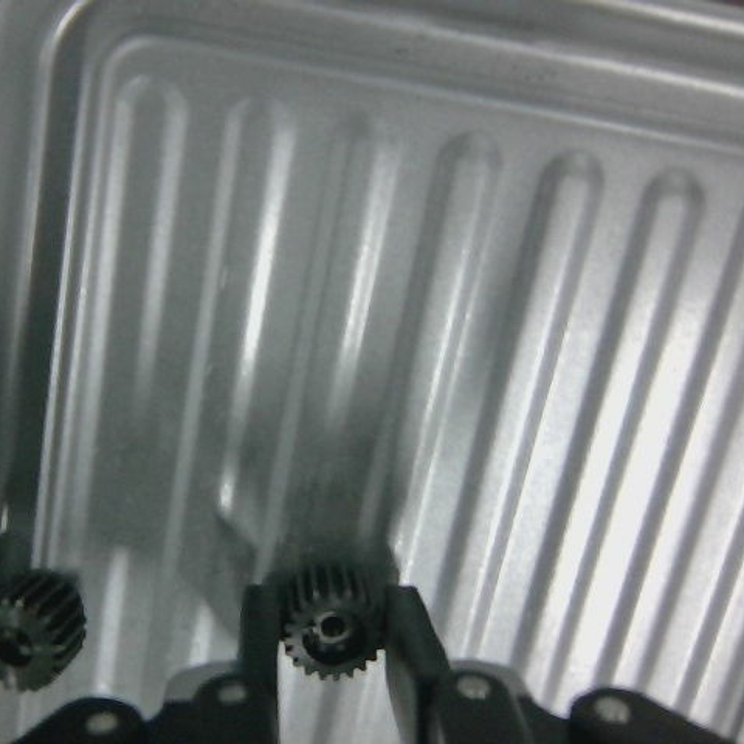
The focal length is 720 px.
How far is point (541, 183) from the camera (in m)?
0.138
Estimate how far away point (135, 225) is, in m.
0.139
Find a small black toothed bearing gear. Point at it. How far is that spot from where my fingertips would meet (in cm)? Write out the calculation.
Where the fingertips would meet: pixel (330, 631), depth ≈ 16.0 cm
Small black toothed bearing gear: pixel (28, 628), depth ≈ 14.3 cm
Ahead = object depth - fingertip depth = 14.3 - 16.0 = -1.7 cm
Right of the fingertips ≈ -6.1 cm
Down from the fingertips ≈ -0.7 cm
Total distance = √(ahead² + right² + down²) = √((-1.7)² + (-6.1)² + (-0.7)²) = 6.4 cm
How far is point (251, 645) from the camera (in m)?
0.127
